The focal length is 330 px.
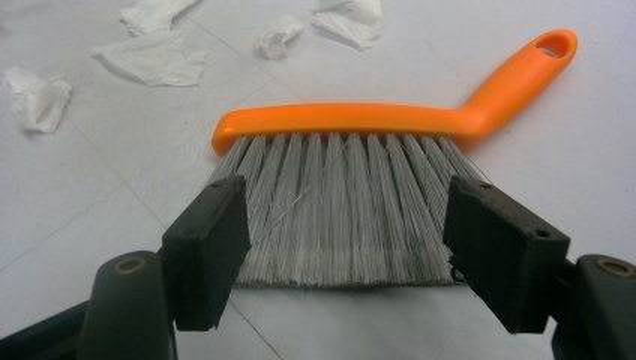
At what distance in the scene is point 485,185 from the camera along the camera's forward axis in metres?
0.085

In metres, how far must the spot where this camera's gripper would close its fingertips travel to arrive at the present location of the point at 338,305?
0.040

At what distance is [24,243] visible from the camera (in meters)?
0.130

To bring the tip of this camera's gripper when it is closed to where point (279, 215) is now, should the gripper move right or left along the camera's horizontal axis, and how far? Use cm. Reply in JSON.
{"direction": "left", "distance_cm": 2.1}

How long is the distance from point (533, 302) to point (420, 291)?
59 mm

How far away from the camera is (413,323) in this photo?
0.383ft

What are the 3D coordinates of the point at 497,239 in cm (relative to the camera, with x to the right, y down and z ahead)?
(4.0, 1.3, 7.2)

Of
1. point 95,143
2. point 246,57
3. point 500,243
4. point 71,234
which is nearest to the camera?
point 500,243

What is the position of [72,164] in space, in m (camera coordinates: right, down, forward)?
(-0.113, -0.007, 0.149)

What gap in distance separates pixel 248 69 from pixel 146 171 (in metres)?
0.078

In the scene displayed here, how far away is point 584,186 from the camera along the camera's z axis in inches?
5.87

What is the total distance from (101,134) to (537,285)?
7.16 inches

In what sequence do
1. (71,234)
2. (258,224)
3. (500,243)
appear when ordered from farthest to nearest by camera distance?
(71,234)
(258,224)
(500,243)

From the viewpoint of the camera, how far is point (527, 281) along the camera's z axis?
0.215 ft

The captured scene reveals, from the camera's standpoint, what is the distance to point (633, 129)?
0.167 metres

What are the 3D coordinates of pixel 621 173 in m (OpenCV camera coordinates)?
(0.144, -0.003, 0.153)

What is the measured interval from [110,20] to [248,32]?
89 millimetres

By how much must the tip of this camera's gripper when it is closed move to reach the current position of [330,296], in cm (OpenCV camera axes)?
(-0.4, 3.7, 0.9)

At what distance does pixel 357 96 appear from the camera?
0.174 metres

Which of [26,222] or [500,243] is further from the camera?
[26,222]

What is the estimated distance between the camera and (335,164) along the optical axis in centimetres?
13.2

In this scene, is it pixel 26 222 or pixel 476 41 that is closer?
pixel 26 222

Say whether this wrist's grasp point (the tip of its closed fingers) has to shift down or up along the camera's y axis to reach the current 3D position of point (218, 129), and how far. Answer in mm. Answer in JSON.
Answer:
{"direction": "up", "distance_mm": 29}

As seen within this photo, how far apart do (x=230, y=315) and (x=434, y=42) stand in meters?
0.186

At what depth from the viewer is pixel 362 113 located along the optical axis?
144mm

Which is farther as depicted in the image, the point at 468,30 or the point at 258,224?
the point at 468,30

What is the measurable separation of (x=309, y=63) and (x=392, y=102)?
0.173ft
